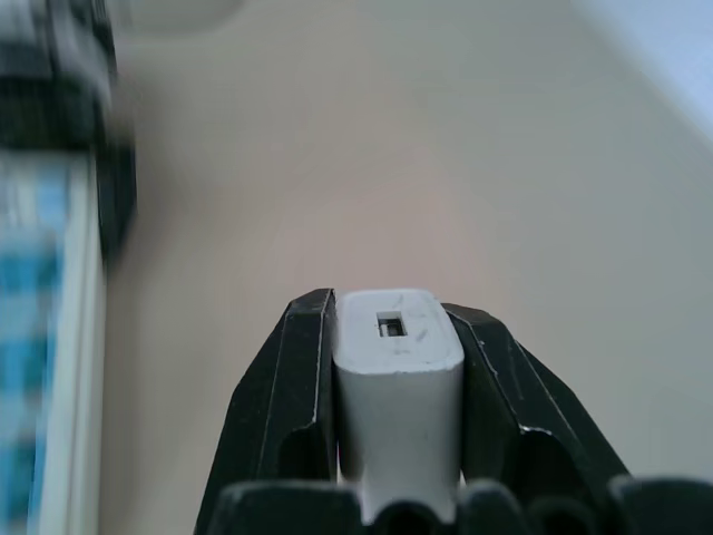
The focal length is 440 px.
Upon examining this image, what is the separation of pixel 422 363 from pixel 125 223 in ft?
0.611

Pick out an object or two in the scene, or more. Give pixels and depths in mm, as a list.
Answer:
- white charger [400,369]: 70 mm

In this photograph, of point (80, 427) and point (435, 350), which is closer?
point (435, 350)

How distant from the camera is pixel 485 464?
0.066 meters

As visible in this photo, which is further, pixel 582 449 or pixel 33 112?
pixel 33 112

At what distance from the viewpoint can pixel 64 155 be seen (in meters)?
0.204

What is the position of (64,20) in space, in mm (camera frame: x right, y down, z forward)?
(-131, -112, 200)

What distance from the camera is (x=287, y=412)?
60 mm

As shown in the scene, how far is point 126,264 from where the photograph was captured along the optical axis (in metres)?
0.207

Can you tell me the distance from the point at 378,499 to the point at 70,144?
0.681 ft

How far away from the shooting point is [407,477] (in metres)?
0.077

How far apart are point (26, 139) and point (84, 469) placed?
0.146 meters

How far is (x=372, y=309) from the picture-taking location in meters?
0.087

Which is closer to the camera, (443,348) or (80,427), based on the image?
(443,348)

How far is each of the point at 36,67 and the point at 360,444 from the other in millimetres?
210

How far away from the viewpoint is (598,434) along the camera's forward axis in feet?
0.199

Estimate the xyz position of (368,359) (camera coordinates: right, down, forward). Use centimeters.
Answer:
(0.3, 1.6, 7.3)

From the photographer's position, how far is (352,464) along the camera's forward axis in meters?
0.077
